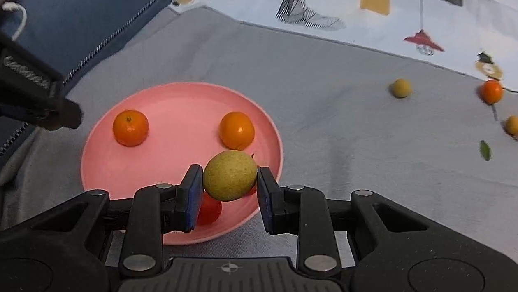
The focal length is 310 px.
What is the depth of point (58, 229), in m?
0.072
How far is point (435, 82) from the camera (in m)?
0.395
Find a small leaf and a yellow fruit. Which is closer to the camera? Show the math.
Small leaf: at (486, 151), depth ≈ 29.3 cm
Yellow fruit: at (230, 173), depth ≈ 13.3 cm
Compare the depths: 13.3 < 29.3
Closer: yellow fruit
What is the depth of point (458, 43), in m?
0.462
